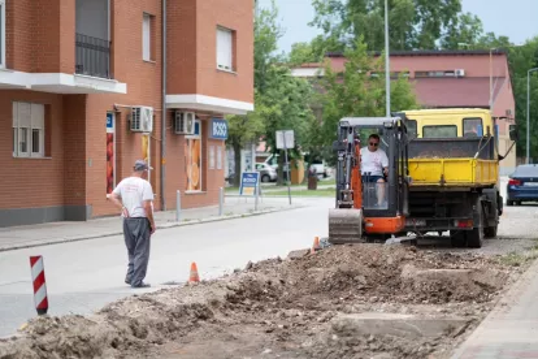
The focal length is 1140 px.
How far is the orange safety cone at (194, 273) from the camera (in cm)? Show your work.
Edge pixels: (193, 261), (193, 283)
True size ~ 28.7 cm
Apparent size = 283 - 261 = 22 px
Depth = focal length * true size / apparent size = 1140 * 28.7 / 22 = 1487.2 cm
